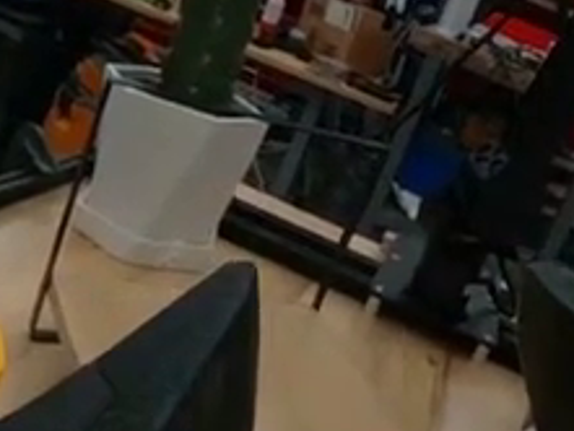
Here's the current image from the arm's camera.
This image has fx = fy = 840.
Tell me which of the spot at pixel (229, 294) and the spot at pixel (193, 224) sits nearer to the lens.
the spot at pixel (229, 294)

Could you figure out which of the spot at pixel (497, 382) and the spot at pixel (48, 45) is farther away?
the spot at pixel (48, 45)

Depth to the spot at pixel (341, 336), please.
approximately 29.0 inches

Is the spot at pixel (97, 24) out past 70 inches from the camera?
yes

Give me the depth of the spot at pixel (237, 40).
approximately 28.1 inches

